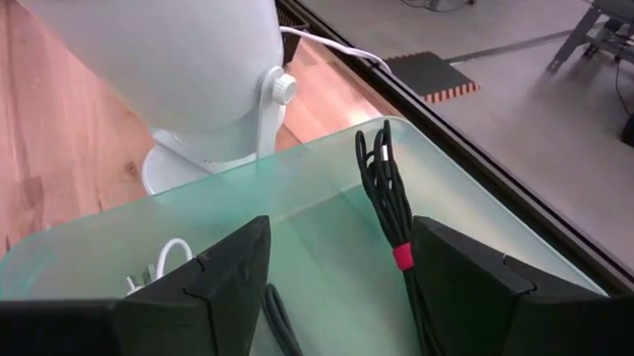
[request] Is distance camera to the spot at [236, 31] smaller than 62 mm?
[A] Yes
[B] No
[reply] B
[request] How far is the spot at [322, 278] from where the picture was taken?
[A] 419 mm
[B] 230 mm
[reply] B
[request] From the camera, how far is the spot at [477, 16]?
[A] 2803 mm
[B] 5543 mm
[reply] A
